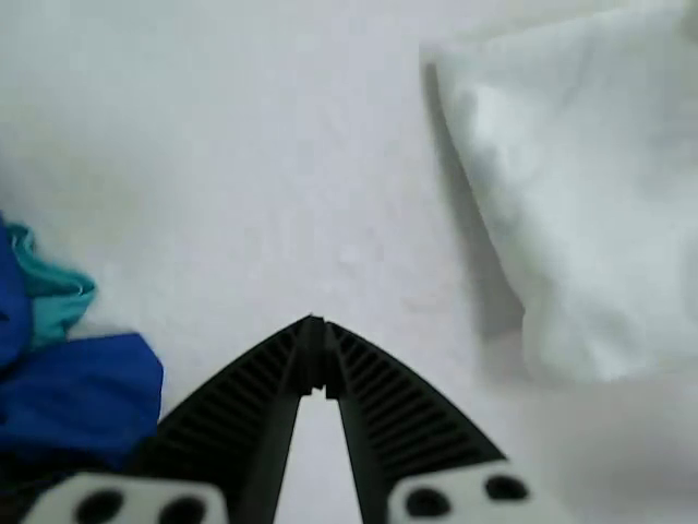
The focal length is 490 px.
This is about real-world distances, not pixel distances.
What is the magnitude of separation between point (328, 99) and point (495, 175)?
0.255 ft

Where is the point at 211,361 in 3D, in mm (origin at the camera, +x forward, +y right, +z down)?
(237, -66, 48)

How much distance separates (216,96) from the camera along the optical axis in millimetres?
205

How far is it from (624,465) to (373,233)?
6.98 inches

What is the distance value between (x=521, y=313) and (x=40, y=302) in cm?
21.2

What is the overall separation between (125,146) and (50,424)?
0.381ft

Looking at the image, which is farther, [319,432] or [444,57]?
[319,432]

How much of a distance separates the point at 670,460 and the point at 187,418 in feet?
0.856

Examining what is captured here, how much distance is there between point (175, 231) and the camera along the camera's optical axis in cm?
22.0

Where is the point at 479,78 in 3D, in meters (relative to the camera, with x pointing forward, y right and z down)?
(0.201, 0.053, -0.075)

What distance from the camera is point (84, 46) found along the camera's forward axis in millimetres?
200

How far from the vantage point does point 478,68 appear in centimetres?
20.0

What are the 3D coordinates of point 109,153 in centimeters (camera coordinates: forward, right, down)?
(21.1, -10.2, -4.6)

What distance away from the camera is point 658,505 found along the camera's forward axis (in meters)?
0.259

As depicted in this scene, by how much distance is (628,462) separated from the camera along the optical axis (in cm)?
25.1

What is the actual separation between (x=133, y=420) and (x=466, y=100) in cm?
20.3

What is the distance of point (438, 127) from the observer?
20.7cm

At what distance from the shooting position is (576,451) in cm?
24.9

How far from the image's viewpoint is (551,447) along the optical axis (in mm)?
249

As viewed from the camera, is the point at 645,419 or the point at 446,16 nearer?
the point at 446,16
